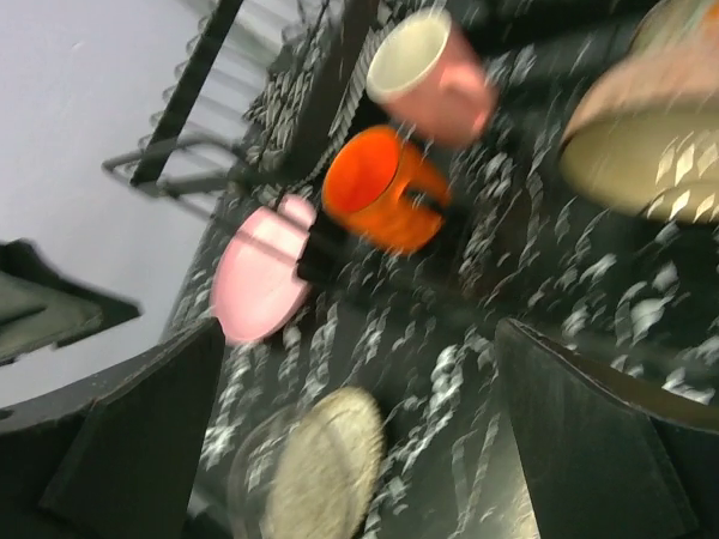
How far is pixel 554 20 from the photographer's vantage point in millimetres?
402

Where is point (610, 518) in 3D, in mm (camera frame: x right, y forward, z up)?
(44, 80, -43)

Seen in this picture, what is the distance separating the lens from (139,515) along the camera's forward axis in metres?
0.093

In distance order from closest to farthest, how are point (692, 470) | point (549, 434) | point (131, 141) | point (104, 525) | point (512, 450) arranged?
point (692, 470), point (104, 525), point (549, 434), point (512, 450), point (131, 141)

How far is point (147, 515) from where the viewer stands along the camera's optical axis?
0.318 ft

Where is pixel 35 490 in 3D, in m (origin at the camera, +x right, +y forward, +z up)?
(-0.045, 0.064, -0.030)

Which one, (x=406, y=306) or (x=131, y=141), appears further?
(x=131, y=141)

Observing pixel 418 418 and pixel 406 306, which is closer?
pixel 418 418

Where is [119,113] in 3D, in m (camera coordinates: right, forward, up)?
(-0.388, 0.754, 0.252)

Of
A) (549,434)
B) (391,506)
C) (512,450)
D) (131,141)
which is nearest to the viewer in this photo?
(549,434)

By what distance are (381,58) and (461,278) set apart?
8.15 inches

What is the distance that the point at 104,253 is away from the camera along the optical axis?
0.755m

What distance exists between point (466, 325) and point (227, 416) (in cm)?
34.0

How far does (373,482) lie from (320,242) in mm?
243

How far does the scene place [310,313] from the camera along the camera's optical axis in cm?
54.8

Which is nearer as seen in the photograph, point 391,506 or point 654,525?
point 654,525

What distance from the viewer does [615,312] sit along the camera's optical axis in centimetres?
33.0

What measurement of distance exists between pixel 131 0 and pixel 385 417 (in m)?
0.763

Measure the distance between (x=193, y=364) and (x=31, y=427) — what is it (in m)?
0.055

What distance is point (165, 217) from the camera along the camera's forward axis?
0.816m

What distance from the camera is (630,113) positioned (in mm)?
234

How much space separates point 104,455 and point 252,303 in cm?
55.5

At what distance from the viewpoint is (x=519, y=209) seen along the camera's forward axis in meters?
0.414
